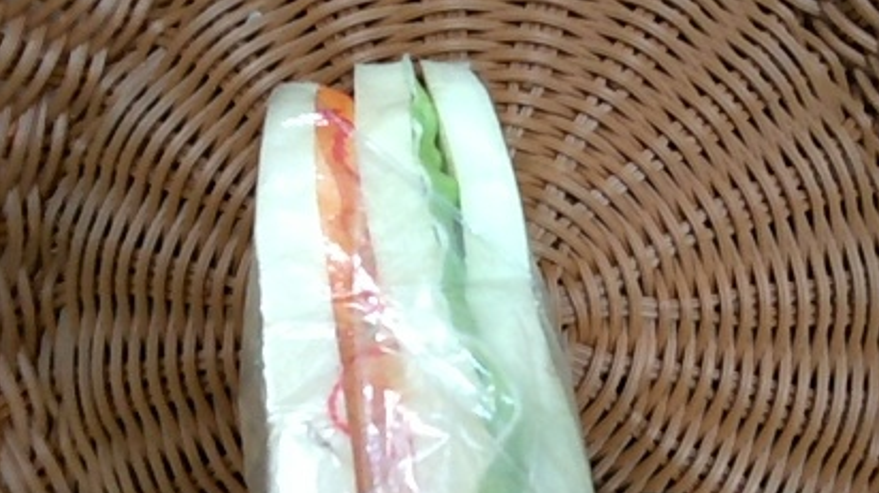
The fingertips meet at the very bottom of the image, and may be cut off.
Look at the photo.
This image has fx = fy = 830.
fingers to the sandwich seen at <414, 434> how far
3.4cm
